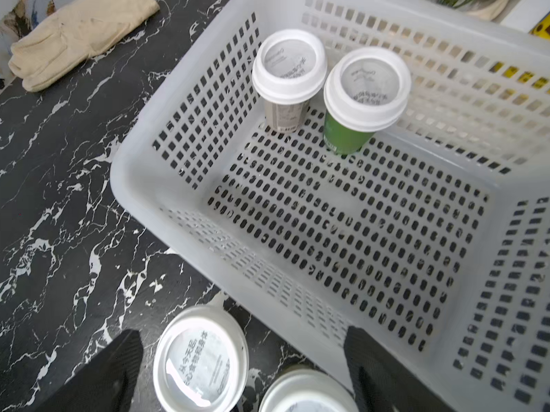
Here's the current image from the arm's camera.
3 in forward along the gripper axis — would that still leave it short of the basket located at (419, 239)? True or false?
true
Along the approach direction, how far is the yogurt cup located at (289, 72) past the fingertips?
About 19.4 cm along the axis.
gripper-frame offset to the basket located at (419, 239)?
In the end effector's frame, the offset from the fingertips to the basket located at (419, 239) is 18.0 cm right, 4.5 cm down and 13.8 cm forward.
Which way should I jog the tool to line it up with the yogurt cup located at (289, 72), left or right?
From what I can see, right.
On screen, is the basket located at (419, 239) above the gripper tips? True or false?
True.
